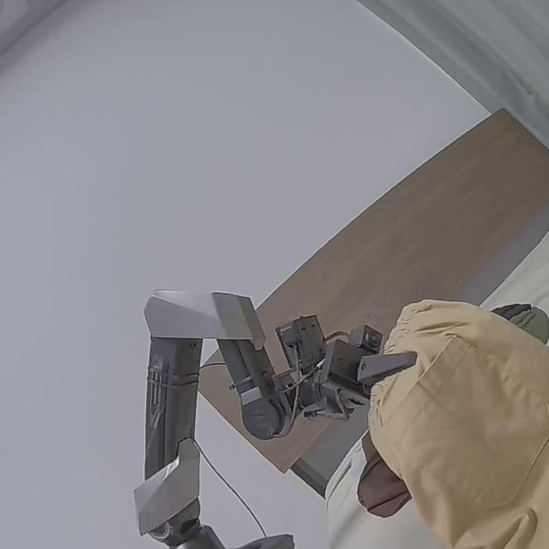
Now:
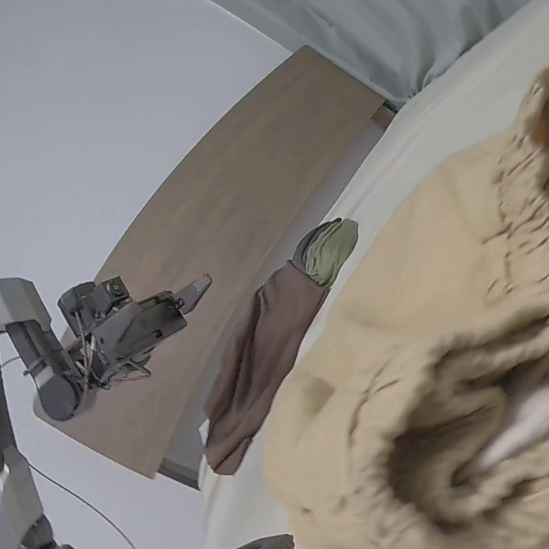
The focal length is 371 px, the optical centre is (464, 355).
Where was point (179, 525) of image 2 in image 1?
[294, 520]
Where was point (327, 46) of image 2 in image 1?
[524, 113]
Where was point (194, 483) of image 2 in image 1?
[322, 490]
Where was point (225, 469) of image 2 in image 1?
[379, 511]
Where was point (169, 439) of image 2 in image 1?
[312, 445]
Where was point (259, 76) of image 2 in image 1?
[457, 131]
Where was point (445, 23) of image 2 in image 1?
out of view
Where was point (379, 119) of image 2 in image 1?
out of view
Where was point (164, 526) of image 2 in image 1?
[280, 516]
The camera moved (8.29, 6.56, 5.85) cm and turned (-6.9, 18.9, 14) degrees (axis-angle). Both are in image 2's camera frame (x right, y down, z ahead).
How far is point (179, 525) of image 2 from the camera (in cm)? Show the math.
In image 1: (294, 520)
Lens distortion: too large to triangulate
Depth ≈ 81.6 cm
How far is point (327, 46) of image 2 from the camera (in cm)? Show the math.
In image 1: (524, 113)
Lens distortion: too large to triangulate
Depth ≈ 107.6 cm
